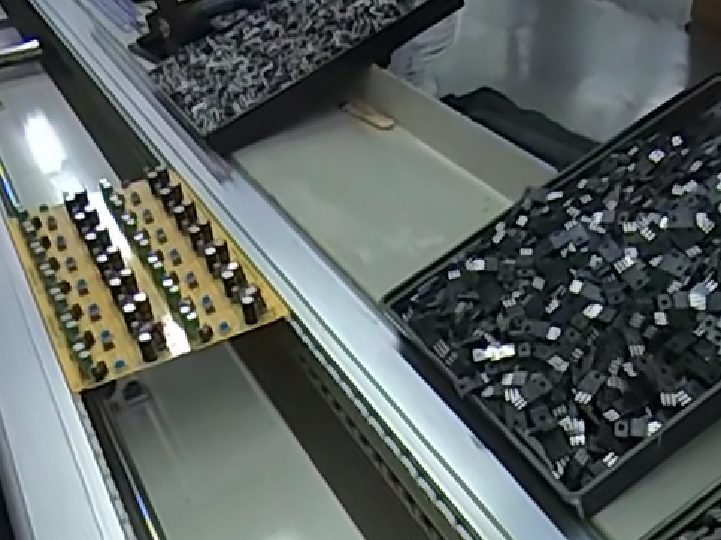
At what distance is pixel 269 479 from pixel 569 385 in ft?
0.879

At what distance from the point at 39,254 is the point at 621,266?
44.8 cm

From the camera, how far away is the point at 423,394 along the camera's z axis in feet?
1.646

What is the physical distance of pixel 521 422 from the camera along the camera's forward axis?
43.4cm

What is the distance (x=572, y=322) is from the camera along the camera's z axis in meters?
0.460

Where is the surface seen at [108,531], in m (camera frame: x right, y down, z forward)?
(-0.128, 0.133, 0.436)

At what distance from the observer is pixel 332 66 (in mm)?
798

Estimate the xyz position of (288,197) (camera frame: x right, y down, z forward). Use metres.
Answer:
(-0.059, -0.060, 0.716)

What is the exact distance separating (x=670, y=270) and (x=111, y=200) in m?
0.478

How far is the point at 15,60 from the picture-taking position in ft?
4.486

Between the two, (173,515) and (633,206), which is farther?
(173,515)

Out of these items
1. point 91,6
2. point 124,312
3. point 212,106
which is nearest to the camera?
point 124,312

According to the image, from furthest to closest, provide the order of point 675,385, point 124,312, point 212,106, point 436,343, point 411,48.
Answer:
1. point 411,48
2. point 212,106
3. point 124,312
4. point 436,343
5. point 675,385

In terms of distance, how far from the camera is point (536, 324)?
46.9 centimetres

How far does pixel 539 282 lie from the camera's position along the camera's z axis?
0.499 meters

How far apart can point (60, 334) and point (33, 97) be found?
0.927 metres

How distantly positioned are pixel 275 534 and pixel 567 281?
26.8cm

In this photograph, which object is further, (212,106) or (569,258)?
(212,106)

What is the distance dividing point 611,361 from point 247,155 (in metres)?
0.453

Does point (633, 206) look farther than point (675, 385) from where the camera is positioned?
Yes

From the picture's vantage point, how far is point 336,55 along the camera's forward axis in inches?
31.69

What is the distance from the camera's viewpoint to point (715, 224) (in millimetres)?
473

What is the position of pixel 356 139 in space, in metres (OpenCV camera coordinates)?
(-0.004, -0.120, 0.797)
